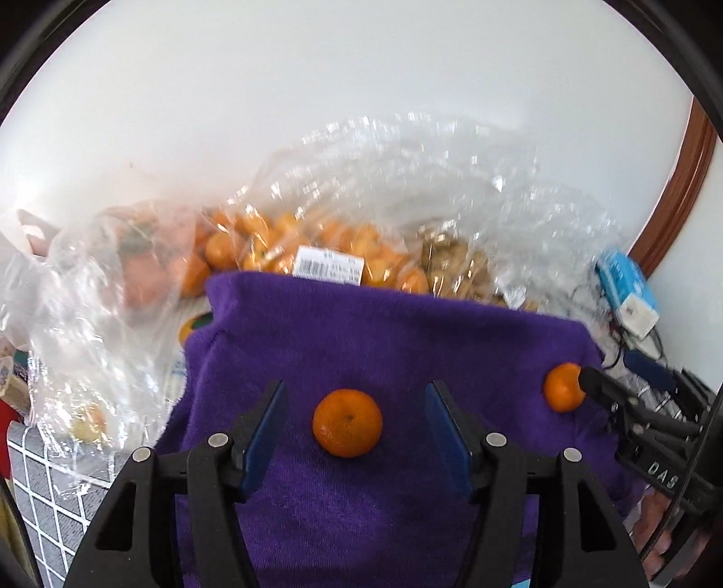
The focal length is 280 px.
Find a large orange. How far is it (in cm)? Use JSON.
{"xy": [347, 419], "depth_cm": 14.4}
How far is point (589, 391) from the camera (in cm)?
12.4
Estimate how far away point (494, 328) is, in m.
0.212
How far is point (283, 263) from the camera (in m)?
0.218
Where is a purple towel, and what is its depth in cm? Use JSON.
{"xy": [382, 517], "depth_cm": 13.2}
